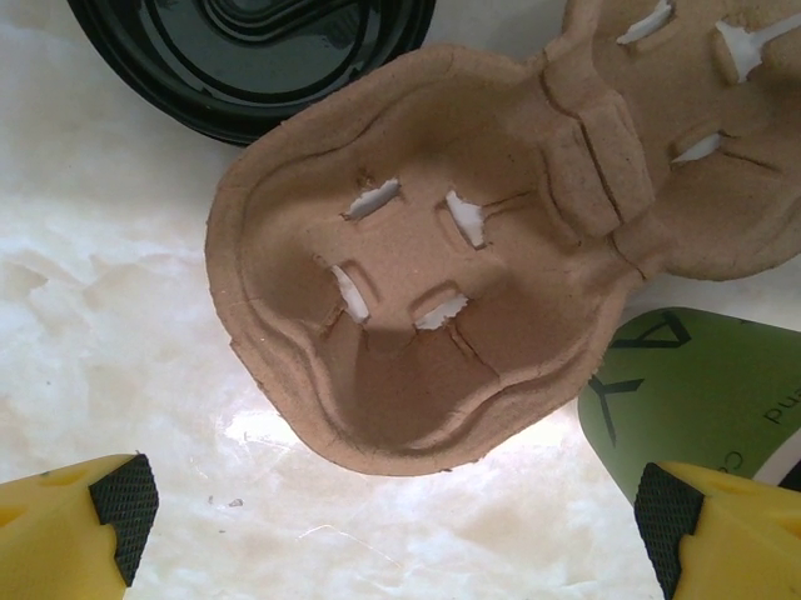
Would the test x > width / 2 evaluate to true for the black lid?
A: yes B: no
B
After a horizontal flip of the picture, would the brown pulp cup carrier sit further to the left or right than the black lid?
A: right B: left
B
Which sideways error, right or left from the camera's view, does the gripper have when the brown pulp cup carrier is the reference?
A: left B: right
A
